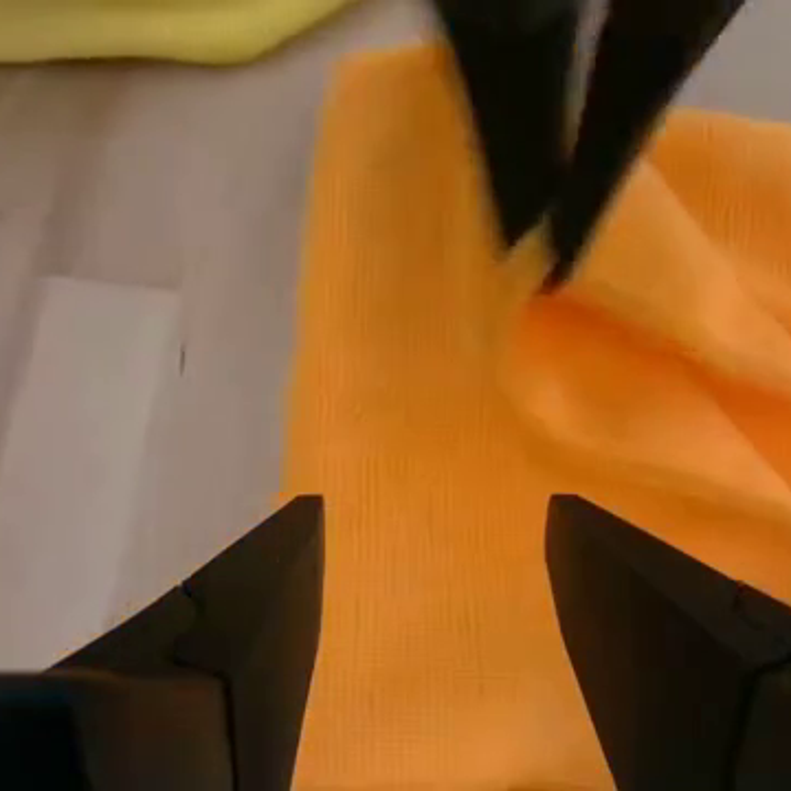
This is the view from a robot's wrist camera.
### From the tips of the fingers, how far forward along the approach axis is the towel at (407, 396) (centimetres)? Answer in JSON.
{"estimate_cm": 7.7}

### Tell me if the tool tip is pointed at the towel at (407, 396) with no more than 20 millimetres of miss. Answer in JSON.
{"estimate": true}

